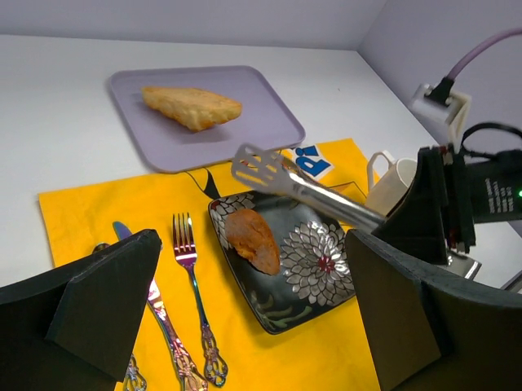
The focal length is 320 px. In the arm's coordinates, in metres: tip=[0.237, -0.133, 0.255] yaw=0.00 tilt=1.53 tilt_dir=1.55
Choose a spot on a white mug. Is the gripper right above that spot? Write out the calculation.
White mug: pixel (391, 183)
Spot straight below the gripper: (179, 348)
Gap right in the image ≈ 0.270 m
Gap up in the image ≈ 0.229 m
Image right, in the arm's axes = (cos(yaw), sin(yaw)) = (cos(0.00), sin(0.00)) = (1.000, 0.000)
Image up, in the arm's axes = (-sin(yaw), cos(yaw)) = (0.000, 1.000)
Move = gap right · image right + gap up · image up = 0.270 · (1.000, 0.000) + 0.229 · (0.000, 1.000) = (0.270, 0.229) m
Goal = tip + move = (0.237, -0.133) + (0.270, 0.229) = (0.507, 0.096) m
Length of the move = √(0.270² + 0.229²) = 0.354 m
Lined up (within 0.02 m)? 0.354 ≥ 0.02, so no
